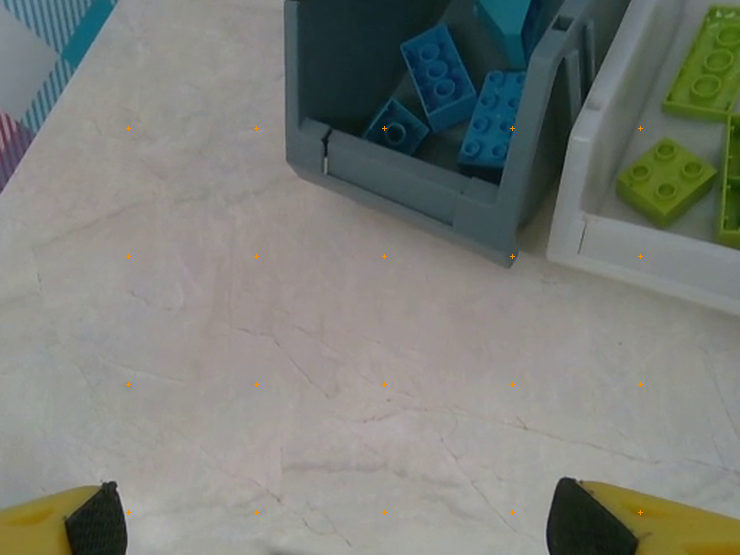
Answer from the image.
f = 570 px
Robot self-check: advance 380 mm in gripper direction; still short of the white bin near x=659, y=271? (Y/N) N
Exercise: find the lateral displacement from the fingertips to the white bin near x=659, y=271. 149 mm right
